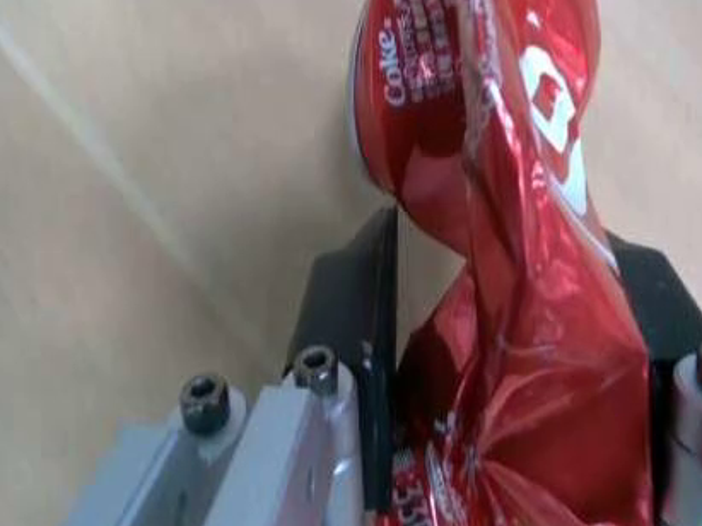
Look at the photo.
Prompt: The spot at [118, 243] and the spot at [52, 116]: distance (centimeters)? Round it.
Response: 4cm

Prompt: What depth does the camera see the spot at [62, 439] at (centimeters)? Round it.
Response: 15cm

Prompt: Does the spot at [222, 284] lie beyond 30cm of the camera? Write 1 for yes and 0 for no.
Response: 0

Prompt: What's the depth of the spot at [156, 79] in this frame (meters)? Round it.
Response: 0.17m

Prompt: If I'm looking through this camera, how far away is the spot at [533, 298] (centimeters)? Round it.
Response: 9cm

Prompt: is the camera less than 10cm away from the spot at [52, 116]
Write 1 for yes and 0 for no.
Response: 0

